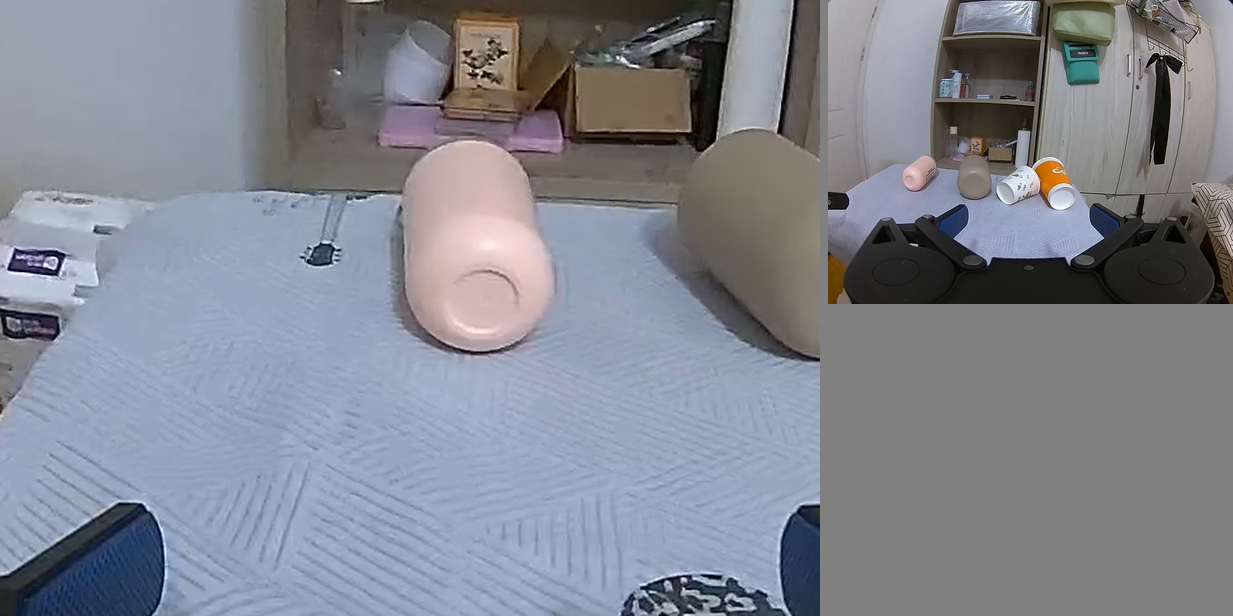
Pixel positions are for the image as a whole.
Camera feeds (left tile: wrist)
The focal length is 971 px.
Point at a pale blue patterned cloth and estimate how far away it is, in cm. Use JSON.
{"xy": [450, 473], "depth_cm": 32.6}
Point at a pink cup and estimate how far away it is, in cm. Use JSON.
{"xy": [476, 247], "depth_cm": 37.9}
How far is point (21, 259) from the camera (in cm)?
95.8
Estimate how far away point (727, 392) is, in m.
0.382
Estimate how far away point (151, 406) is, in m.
0.354
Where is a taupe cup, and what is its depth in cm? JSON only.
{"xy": [792, 262], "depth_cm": 38.5}
